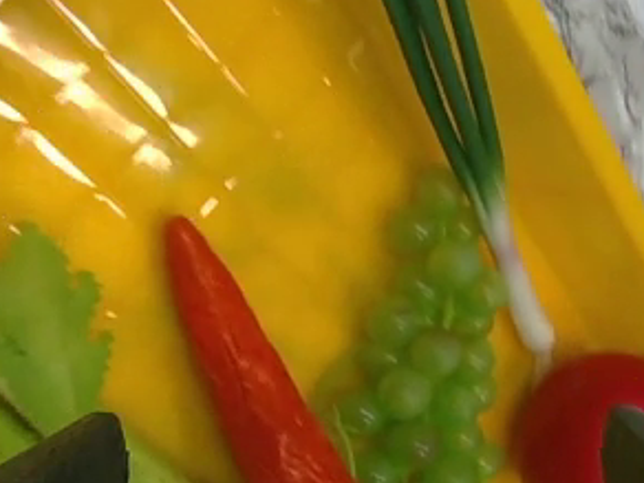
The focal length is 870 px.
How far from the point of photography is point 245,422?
26.9 cm

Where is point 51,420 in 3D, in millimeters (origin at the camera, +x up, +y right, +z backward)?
(-50, -75, -243)

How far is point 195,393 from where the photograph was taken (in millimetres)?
290

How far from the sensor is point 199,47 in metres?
0.272

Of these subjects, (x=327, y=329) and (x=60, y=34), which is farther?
(x=327, y=329)

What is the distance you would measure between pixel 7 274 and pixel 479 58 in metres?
0.150

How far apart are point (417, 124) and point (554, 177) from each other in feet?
0.174

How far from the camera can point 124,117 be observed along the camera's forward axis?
26.4 centimetres

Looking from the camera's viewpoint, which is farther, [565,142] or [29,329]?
[565,142]

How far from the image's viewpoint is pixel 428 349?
0.299 metres

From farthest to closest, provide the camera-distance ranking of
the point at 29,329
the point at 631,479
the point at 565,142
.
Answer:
the point at 565,142, the point at 29,329, the point at 631,479

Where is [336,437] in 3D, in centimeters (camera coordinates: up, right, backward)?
(-7.0, 0.5, -30.4)

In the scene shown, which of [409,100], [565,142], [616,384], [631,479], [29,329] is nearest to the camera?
[631,479]

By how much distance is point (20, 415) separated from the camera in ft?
0.808

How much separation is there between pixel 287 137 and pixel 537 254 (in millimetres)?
129

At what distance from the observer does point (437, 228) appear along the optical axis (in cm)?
31.0

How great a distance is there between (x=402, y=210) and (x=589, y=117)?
0.242 feet

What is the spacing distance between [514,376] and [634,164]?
0.113 metres

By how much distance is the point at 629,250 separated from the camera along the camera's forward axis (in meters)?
0.314

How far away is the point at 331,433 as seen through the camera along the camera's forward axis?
1.003ft

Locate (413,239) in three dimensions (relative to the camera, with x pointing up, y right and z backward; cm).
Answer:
(0.1, 3.3, -30.7)

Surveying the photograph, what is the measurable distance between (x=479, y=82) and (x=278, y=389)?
115 mm

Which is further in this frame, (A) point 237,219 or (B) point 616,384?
(B) point 616,384
